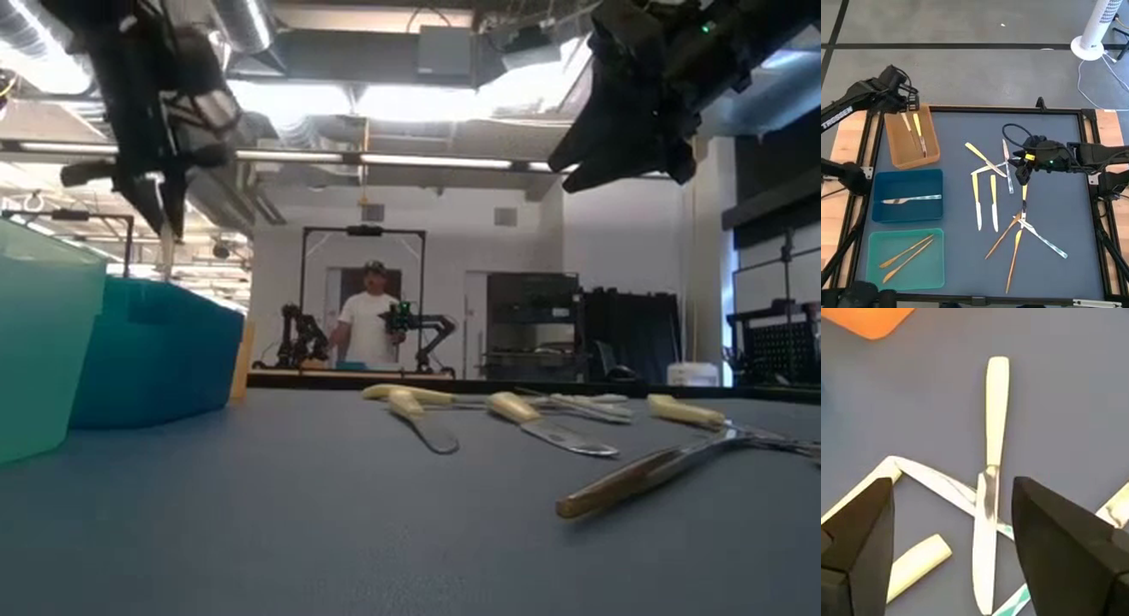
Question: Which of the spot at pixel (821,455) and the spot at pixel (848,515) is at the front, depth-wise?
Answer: The spot at pixel (848,515) is the nearer one.

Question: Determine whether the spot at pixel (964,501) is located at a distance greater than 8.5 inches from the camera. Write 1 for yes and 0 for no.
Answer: 1

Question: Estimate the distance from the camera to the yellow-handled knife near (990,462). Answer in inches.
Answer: Depth: 12.5 inches.

